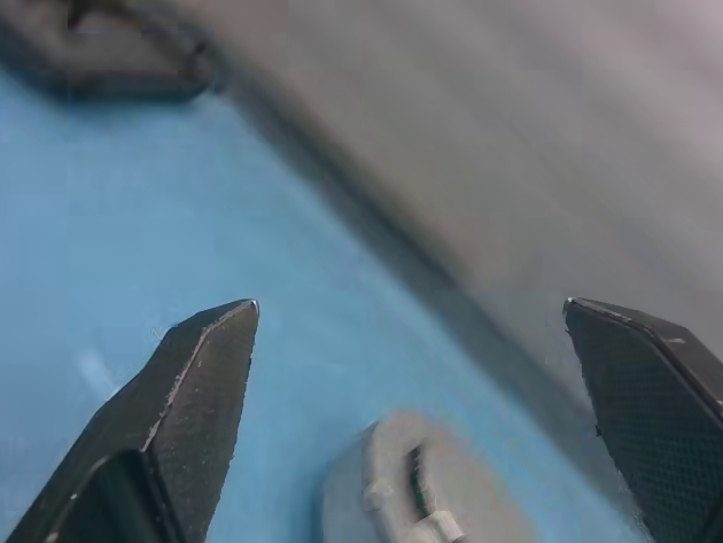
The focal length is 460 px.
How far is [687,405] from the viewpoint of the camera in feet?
0.21

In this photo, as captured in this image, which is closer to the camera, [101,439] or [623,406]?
[101,439]

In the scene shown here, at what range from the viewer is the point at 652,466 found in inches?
2.83

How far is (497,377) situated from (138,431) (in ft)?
1.24

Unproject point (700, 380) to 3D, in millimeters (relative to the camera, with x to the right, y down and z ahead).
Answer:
(49, 16, 64)

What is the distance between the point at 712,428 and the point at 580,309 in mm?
38

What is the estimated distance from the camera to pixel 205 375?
0.07m

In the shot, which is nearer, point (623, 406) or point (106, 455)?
point (106, 455)

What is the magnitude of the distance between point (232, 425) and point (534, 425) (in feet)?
1.13

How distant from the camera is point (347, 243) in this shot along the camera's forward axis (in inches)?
15.71

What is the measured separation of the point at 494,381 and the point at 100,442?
0.36 metres

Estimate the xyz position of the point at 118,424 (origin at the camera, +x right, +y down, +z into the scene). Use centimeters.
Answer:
(-3.3, 2.1, 6.0)

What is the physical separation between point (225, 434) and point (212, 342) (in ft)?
0.06

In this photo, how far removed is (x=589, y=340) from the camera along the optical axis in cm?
9.2

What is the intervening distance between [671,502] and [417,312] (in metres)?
0.32

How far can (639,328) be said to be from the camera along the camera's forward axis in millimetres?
76

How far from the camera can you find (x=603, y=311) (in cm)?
8.8

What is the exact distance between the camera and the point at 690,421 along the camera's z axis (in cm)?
6.4

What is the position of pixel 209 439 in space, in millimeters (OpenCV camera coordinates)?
(-25, 28, 75)

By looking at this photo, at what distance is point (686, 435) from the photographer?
2.56 inches
